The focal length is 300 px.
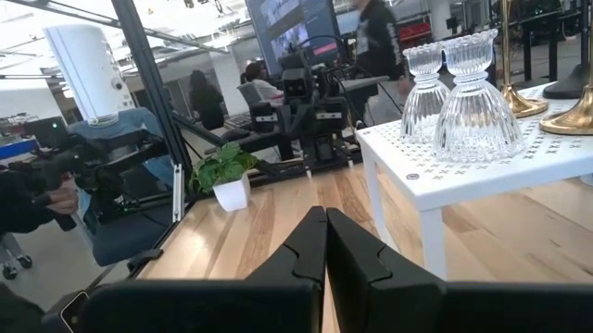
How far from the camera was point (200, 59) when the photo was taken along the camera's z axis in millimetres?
4119

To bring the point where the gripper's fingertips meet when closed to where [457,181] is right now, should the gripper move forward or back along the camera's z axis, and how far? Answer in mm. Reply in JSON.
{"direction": "forward", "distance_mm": 97}

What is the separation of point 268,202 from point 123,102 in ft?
12.310

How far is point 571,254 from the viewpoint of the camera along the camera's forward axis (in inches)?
12.67

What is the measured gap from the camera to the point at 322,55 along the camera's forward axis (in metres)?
1.103

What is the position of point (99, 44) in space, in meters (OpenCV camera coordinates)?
(-2.296, -1.437, 3.471)

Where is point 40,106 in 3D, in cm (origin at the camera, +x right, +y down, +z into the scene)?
(-298.9, -71.8, 347.6)

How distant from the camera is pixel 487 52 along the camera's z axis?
21.9 cm

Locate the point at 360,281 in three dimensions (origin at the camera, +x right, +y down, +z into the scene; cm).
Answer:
(1.4, 2.5, 6.5)

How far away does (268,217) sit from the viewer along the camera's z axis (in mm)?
599

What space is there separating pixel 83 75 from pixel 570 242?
14.146 ft

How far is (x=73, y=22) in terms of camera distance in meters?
3.485

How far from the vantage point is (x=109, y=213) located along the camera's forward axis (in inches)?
32.28

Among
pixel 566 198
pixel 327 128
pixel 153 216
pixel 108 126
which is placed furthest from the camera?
pixel 108 126

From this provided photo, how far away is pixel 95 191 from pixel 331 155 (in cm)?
63.6

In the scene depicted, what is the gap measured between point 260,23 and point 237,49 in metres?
2.915

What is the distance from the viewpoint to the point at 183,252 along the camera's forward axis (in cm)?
54.5

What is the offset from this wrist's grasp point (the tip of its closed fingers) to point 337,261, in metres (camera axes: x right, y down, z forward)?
(0.001, 0.007, -0.026)

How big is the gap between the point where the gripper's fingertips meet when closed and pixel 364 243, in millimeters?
35

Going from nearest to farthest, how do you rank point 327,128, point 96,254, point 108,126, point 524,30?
1. point 327,128
2. point 96,254
3. point 108,126
4. point 524,30

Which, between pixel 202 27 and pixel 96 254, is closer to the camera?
pixel 96 254

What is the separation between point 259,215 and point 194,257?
0.154 metres

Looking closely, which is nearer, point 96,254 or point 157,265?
point 157,265

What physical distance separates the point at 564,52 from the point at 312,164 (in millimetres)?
5240

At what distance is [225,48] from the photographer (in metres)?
4.123

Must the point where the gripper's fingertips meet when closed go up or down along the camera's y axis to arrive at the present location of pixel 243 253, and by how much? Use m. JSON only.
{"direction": "down", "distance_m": 0.121}

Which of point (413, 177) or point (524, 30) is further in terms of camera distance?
point (524, 30)
